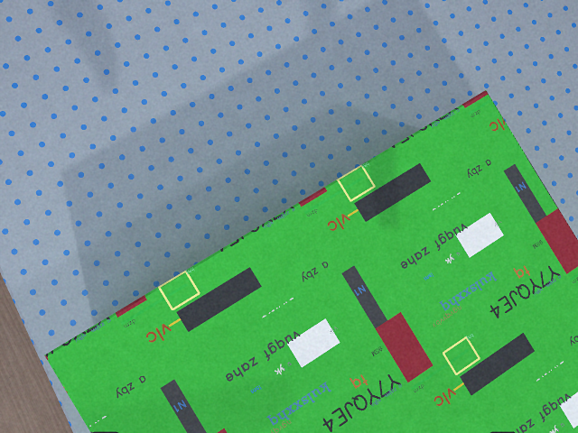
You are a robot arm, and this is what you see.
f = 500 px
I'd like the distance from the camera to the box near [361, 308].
I'd say 18.1 cm.

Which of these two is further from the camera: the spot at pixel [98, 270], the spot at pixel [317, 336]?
The spot at pixel [98, 270] lies farther out.

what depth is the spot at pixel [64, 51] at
It's 23.8 cm away.

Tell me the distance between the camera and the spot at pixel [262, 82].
The depth is 24.8 cm.

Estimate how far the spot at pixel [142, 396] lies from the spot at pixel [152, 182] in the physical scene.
approx 10.4 cm

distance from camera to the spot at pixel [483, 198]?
Approximately 18.9 cm.

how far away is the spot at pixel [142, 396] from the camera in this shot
Depth: 17.0 cm.

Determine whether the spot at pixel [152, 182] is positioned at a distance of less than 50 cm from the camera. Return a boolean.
True

